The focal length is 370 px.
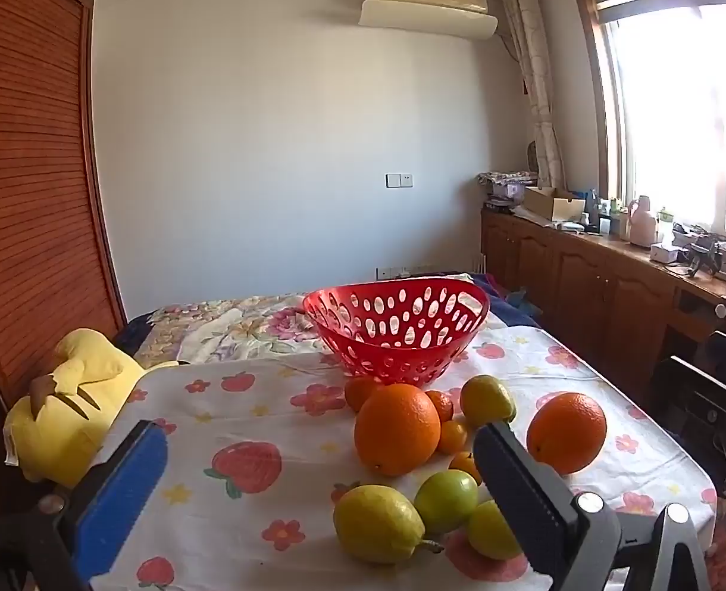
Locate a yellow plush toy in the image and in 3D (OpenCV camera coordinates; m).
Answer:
[70, 401], at (-0.521, 0.184, 0.480)

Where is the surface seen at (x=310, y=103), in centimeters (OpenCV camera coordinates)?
(-28.2, -114.1, 193.8)

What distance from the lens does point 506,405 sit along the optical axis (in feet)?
1.143

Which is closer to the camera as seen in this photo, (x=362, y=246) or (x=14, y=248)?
(x=14, y=248)

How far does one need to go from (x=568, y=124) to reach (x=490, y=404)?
218.1 centimetres

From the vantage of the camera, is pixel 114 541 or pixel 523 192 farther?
pixel 523 192

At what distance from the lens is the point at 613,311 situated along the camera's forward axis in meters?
1.324

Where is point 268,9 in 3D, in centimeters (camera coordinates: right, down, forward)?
(-50.7, -175.5, 166.5)

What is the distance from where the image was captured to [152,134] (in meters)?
1.775

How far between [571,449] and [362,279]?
213.8 centimetres

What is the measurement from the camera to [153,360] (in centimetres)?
96.6

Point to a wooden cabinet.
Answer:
(623, 294)

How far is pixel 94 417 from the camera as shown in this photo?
0.502m

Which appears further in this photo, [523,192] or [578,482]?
[523,192]

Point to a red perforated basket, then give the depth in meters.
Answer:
[397,329], 0.577 meters

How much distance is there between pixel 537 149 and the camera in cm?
196.9

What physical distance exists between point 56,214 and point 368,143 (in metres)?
1.746

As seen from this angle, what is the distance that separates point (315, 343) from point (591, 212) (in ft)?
5.259

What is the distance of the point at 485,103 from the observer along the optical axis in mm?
2135

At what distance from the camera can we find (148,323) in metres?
1.239
